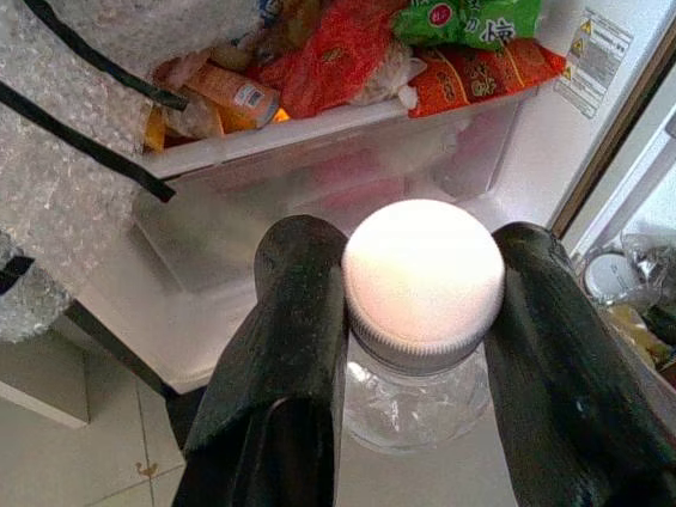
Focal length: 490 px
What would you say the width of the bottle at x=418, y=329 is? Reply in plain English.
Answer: That'd be about 2.2 cm.
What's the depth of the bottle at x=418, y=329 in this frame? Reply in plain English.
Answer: Depth: 7.7 cm.
